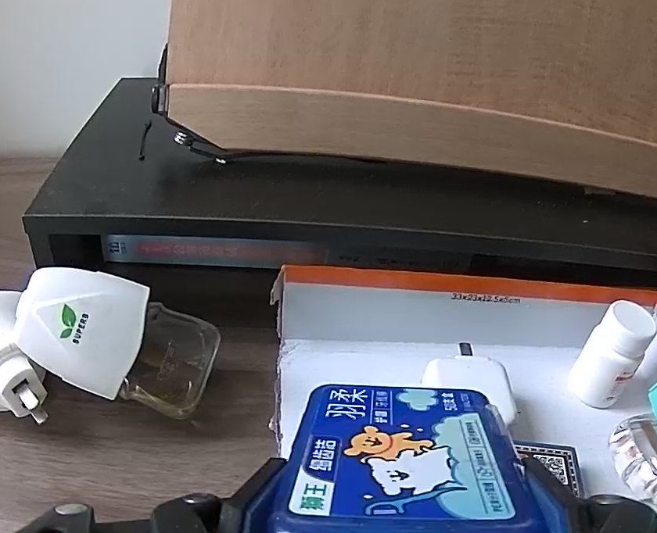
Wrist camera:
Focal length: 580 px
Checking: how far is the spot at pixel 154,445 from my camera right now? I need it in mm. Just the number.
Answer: 261
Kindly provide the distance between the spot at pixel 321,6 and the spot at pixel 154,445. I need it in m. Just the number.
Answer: 0.242
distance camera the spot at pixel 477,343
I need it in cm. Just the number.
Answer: 32.7
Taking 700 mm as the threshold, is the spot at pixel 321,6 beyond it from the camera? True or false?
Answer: False
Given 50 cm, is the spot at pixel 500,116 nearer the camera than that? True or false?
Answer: True
